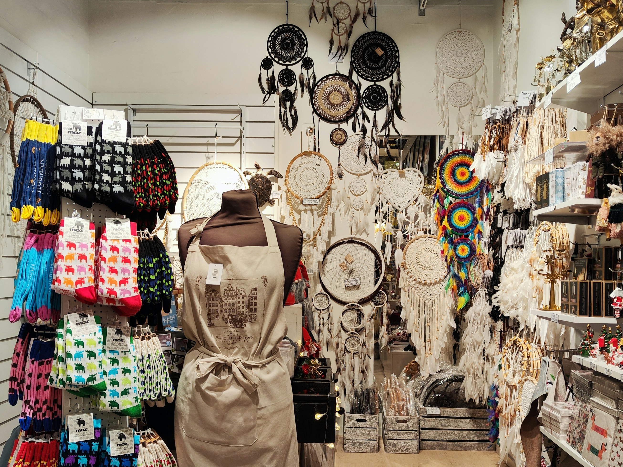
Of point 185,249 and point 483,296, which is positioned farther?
point 483,296

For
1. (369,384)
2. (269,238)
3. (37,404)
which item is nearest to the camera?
(37,404)

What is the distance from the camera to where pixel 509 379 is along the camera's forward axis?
3.36 meters

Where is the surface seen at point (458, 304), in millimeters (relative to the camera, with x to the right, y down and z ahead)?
(1146, 556, 4440)

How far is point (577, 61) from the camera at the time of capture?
249cm

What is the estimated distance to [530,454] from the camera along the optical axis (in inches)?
107

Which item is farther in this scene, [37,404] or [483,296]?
[483,296]

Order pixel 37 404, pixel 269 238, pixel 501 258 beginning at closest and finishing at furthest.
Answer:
pixel 37 404 < pixel 269 238 < pixel 501 258

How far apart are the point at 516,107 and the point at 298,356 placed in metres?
2.04

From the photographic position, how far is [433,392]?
13.8 ft

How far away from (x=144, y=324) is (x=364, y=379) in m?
2.71

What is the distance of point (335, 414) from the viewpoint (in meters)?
2.80

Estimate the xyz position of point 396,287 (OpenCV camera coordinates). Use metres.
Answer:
(0.69, 0.44, 4.61)

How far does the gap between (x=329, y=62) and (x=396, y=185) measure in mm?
1192

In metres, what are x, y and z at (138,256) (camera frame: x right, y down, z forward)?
(-0.63, 0.09, 2.14)

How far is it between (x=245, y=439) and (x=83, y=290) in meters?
0.86

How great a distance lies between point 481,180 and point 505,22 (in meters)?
1.21

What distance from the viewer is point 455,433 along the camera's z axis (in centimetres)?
419

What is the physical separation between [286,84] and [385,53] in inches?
33.9

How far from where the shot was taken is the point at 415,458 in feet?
13.3

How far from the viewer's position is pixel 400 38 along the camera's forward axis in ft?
16.0

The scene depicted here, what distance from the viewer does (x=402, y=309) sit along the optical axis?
4592 mm
